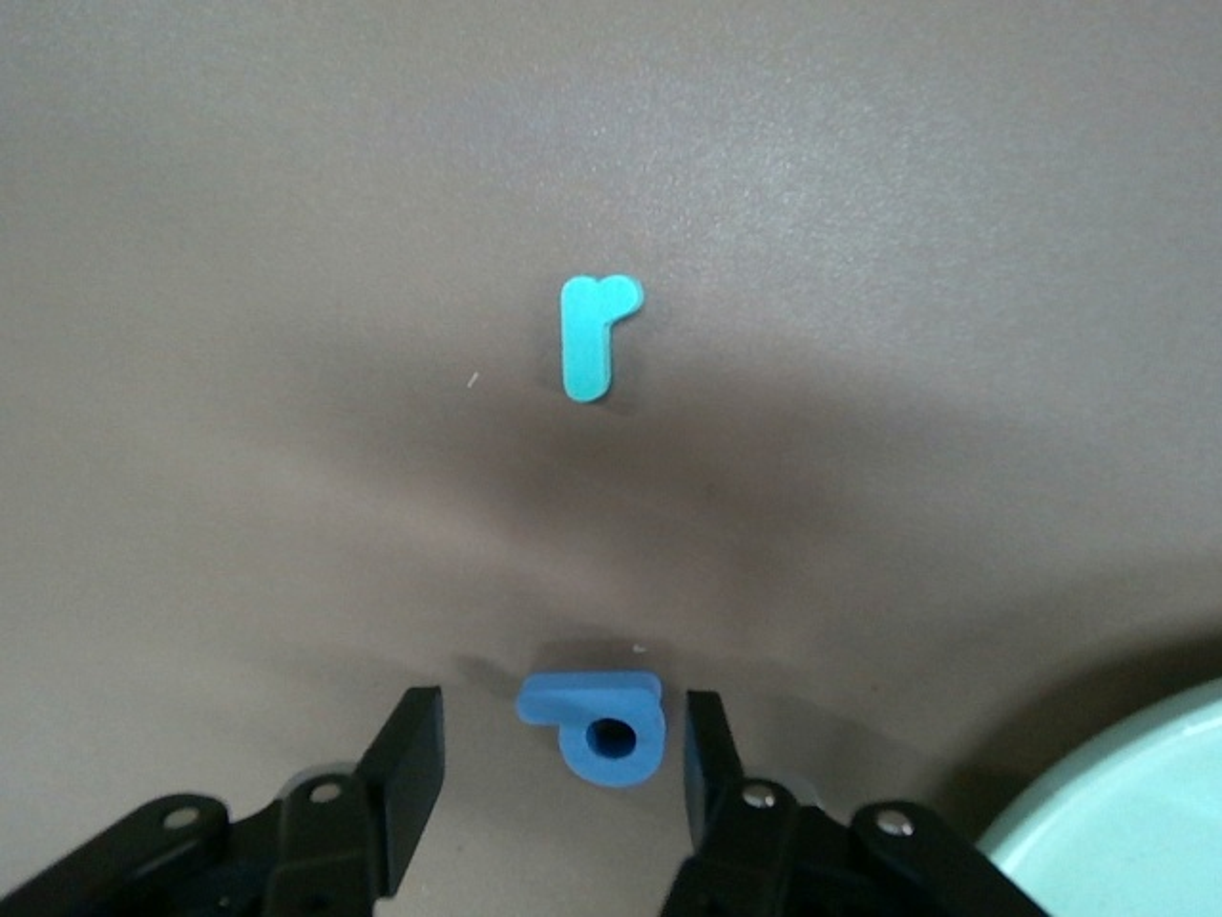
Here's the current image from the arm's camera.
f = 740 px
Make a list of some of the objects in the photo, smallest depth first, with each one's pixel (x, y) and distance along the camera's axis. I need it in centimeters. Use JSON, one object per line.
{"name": "blue letter", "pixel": [589, 306], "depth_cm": 15.1}
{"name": "mint green bowl", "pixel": [1129, 822], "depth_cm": 15.7}
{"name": "blue letter", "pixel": [611, 725], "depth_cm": 17.5}

